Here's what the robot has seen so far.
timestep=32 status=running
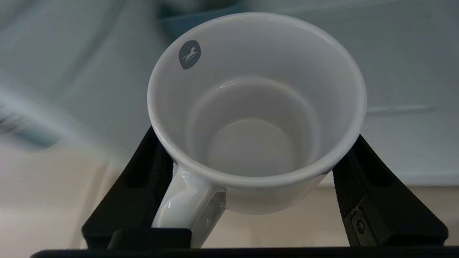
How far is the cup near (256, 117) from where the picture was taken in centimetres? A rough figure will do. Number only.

14

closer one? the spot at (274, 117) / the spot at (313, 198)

spot at (274, 117)

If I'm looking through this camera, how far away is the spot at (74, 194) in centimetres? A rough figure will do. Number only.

32

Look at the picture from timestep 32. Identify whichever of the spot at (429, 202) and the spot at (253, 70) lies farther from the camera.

spot at (429, 202)

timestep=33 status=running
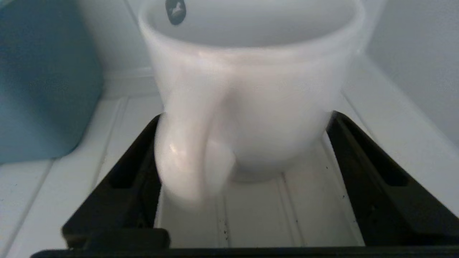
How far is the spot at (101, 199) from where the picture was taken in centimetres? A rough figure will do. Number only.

7

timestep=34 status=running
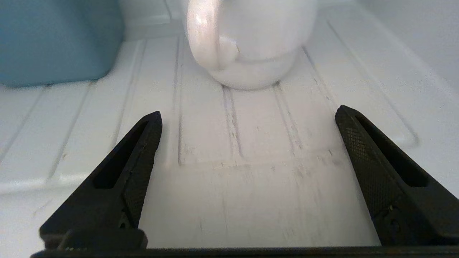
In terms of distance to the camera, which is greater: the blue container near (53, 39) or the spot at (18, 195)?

blue container near (53, 39)

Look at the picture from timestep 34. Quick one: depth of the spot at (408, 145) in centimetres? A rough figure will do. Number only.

12

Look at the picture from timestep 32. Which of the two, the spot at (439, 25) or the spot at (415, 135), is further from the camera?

spot at (439, 25)

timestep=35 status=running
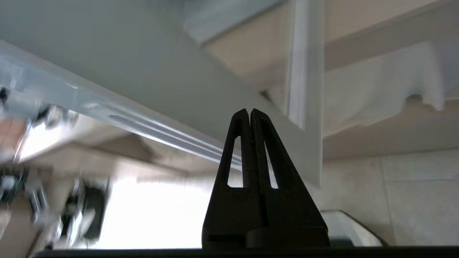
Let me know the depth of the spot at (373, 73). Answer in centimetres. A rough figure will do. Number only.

61

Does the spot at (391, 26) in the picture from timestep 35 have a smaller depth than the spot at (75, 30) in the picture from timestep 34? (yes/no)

No.

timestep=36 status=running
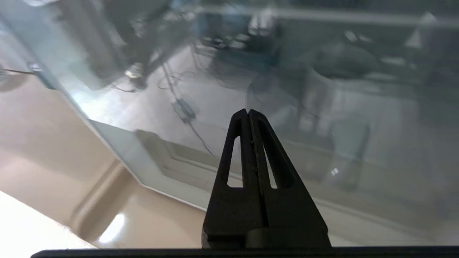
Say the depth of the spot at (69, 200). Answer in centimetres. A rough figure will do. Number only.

34

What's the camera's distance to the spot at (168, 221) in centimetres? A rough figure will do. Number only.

30

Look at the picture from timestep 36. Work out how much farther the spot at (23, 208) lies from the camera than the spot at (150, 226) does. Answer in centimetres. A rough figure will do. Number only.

5

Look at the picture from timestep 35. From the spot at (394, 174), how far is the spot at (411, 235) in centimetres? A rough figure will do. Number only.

24

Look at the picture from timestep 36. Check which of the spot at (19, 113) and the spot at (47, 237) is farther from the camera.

spot at (19, 113)

